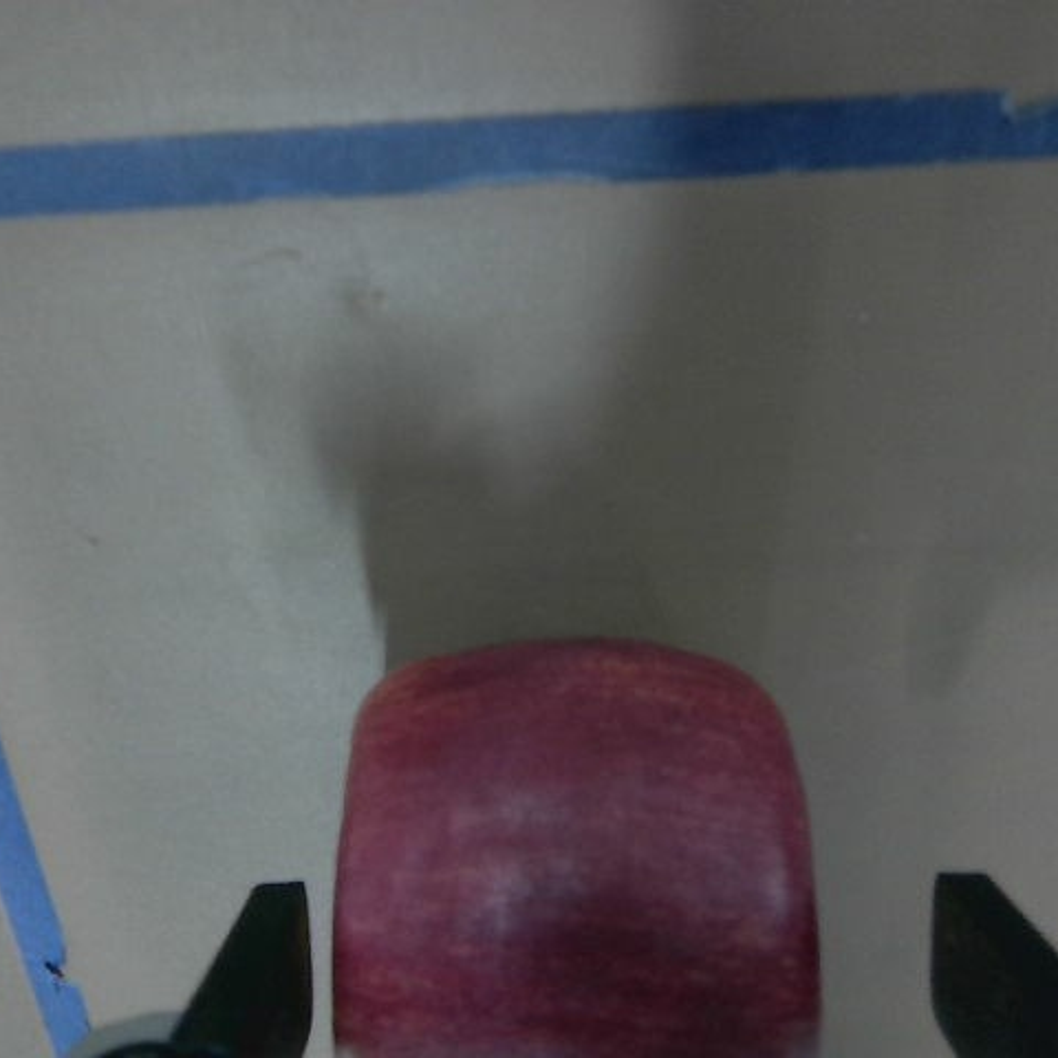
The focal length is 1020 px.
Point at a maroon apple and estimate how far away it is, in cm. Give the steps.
Location: (576, 876)
Endpoints: (340, 849), (807, 849)
Size in pixels = 807 - 340 = 467 px
True size: about 6.1 cm
Distance from the camera = focal length * true size / size in pixels = 1020 * 6.1 / 467 = 13.3 cm
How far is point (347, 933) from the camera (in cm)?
13.0
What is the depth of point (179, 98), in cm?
14.2
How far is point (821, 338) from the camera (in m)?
0.156
